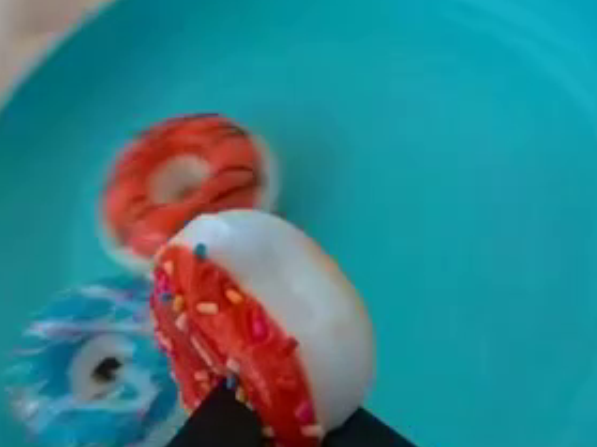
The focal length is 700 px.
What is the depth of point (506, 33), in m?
0.197
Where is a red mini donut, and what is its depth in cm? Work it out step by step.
Pixel: (191, 170)
Edge pixels: (104, 219), (259, 143)
Size in the image = √((259 − 104)² + (219 − 143)²) = 173 px
True size ≈ 4.9 cm
Distance from the camera = focal length × true size ÷ size in the image = 700 × 4.9 ÷ 173 = 19.8 cm
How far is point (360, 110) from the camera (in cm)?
21.3
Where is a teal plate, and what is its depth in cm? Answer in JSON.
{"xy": [471, 86], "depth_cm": 19.9}
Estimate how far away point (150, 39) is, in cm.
23.8
